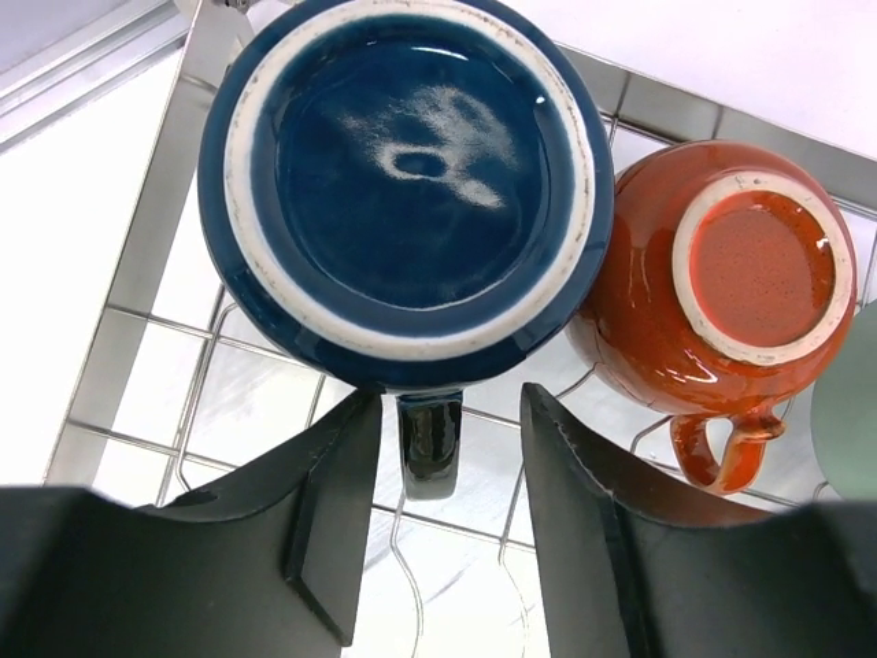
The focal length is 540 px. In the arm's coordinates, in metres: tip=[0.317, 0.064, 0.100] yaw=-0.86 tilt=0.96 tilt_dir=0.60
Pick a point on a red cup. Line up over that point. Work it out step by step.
Red cup: pixel (644, 315)
Going straight down, the gripper lands at: (448, 398)
Gap right in the picture ≈ 0.047 m
Gap up in the picture ≈ 0.021 m
Picture right, in the arm's axes = (cos(yaw), sin(yaw)) = (cos(-0.86), sin(-0.86)) = (0.652, -0.758)
Picture up, in the arm's axes = (-sin(yaw), cos(yaw)) = (0.758, 0.652)
Move = gap right * picture right + gap up * picture up = 0.047 * (0.652, -0.758) + 0.021 * (0.758, 0.652) = (0.047, -0.022) m
New position = tip + move = (0.317, 0.064) + (0.047, -0.022) = (0.364, 0.042) m
Length of the move = sqrt(0.047^2 + (-0.022)^2) = 0.052 m
Lined up to begin with (within 0.02 m)? 0.052 >= 0.02, so no
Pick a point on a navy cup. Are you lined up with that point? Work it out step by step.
Navy cup: pixel (413, 180)
Going straight down, the gripper lands at: (448, 398)
Gap right in the picture ≈ -0.014 m
Gap up in the picture ≈ 0.049 m
Picture right, in the arm's axes = (cos(yaw), sin(yaw)) = (cos(-0.86), sin(-0.86)) = (0.652, -0.758)
Picture up, in the arm's axes = (-sin(yaw), cos(yaw)) = (0.758, 0.652)
Move = gap right * picture right + gap up * picture up = -0.014 * (0.652, -0.758) + 0.049 * (0.758, 0.652) = (0.028, 0.043) m
New position = tip + move = (0.317, 0.064) + (0.028, 0.043) = (0.345, 0.107) m
Length of the move = sqrt(0.028^2 + 0.043^2) = 0.051 m
Lined up (within 0.02 m)? 0.051 >= 0.02, so no
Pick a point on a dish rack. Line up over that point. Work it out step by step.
Dish rack: pixel (155, 233)
Going straight down, the gripper lands at: (448, 398)
Gap right in the picture ≈ -0.096 m
Gap up in the picture ≈ 0.055 m
Picture right, in the arm's axes = (cos(yaw), sin(yaw)) = (cos(-0.86), sin(-0.86)) = (0.652, -0.758)
Picture up, in the arm's axes = (-sin(yaw), cos(yaw)) = (0.758, 0.652)
Move = gap right * picture right + gap up * picture up = -0.096 * (0.652, -0.758) + 0.055 * (0.758, 0.652) = (-0.021, 0.109) m
New position = tip + move = (0.317, 0.064) + (-0.021, 0.109) = (0.296, 0.173) m
Length of the move = sqrt((-0.021)^2 + 0.109^2) = 0.111 m
Lined up to begin with (within 0.02 m)? 0.111 >= 0.02, so no
